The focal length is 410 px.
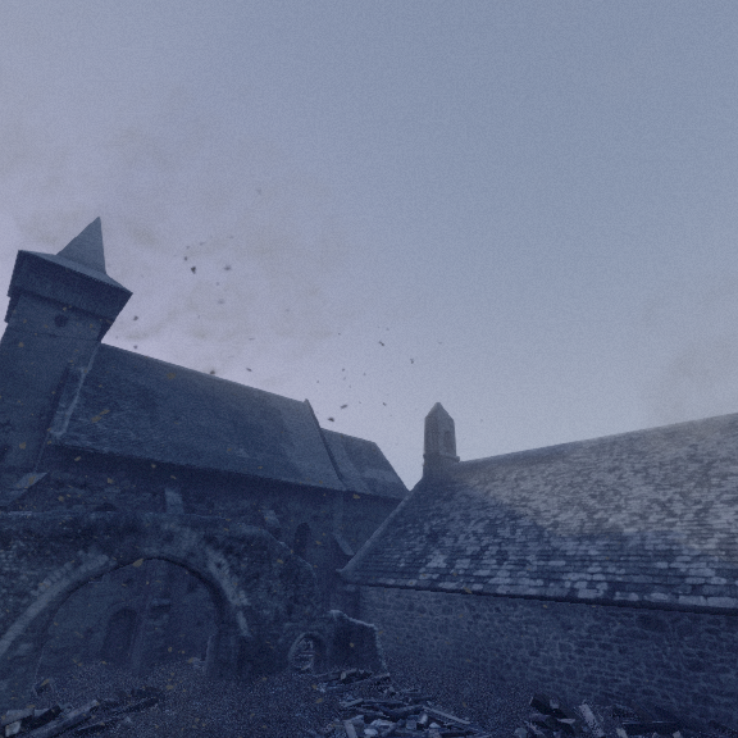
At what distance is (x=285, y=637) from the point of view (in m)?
13.3

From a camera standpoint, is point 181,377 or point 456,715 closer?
point 456,715

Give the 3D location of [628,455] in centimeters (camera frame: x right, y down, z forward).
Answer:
(1059, 359, 1658)

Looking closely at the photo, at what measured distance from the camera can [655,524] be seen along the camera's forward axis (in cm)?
1252

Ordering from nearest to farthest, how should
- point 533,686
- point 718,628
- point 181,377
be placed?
point 718,628
point 533,686
point 181,377

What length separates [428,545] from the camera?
703 inches

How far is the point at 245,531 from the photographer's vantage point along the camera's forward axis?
13.7 meters

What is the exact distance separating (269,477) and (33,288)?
13.0 metres

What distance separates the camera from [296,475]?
818 inches

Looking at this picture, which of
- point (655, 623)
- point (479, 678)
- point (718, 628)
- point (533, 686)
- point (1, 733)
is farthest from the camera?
point (479, 678)

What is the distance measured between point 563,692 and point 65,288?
2402 cm

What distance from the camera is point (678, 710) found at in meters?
9.46

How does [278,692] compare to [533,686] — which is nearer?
[278,692]

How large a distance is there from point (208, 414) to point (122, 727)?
13.8m

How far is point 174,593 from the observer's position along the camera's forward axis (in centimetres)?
1558

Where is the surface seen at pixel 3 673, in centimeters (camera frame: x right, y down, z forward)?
(-847, 708, 937)

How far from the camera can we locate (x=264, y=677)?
1234 cm

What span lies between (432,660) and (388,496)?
10.3 m

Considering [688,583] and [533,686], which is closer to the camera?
[688,583]

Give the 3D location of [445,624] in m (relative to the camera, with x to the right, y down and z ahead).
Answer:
(2.75, 9.28, 14.55)

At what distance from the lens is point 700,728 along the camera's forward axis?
9109 mm

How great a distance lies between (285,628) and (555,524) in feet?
33.3

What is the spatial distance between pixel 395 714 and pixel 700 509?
10.5m
